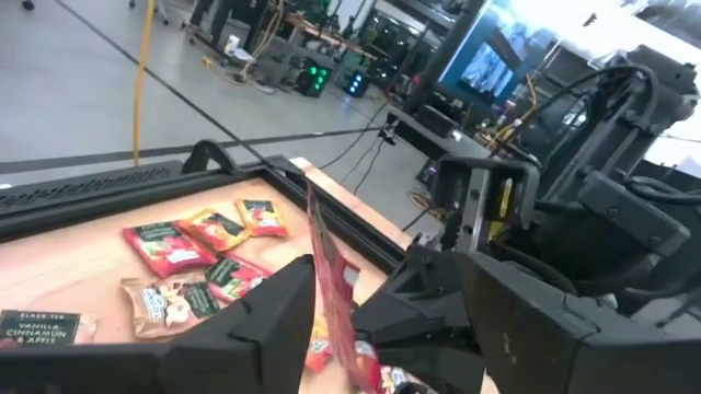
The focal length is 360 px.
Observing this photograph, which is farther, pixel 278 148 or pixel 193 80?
pixel 193 80

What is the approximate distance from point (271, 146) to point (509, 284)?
295.8 centimetres

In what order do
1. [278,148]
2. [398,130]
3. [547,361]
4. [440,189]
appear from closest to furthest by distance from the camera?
[547,361] → [440,189] → [398,130] → [278,148]

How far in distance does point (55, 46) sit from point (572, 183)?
126.92 inches

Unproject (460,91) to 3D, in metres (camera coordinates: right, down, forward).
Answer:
(0.331, -0.338, 1.094)

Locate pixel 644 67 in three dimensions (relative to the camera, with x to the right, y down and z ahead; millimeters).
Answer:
(259, -119, 312)

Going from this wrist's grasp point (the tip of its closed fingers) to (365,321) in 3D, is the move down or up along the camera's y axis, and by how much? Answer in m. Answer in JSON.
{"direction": "down", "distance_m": 0.035}

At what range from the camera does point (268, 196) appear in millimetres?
555

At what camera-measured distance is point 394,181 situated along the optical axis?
3.73m

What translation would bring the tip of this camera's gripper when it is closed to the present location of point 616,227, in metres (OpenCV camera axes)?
(0.149, -0.003, 0.103)

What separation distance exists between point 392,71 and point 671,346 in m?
5.58

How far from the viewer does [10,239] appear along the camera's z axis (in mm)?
287

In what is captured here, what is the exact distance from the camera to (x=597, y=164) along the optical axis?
30.8 centimetres

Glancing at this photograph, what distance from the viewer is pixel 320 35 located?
4.67 m

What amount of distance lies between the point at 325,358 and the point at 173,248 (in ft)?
0.63

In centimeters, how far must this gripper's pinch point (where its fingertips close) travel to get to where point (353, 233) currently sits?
45.5

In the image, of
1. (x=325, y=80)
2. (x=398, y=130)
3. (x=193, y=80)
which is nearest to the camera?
(x=398, y=130)

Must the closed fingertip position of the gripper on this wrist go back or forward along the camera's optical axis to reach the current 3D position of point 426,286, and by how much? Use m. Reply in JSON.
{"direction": "forward", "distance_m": 0.086}

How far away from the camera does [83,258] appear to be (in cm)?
30.8

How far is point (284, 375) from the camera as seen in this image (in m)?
0.07

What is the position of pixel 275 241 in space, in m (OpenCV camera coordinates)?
(-0.103, 0.054, 0.471)

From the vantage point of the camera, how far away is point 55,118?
1789 millimetres

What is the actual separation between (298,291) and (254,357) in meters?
0.02

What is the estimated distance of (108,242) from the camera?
1.100ft

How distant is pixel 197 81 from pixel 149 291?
3.39 m

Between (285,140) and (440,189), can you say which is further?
(285,140)
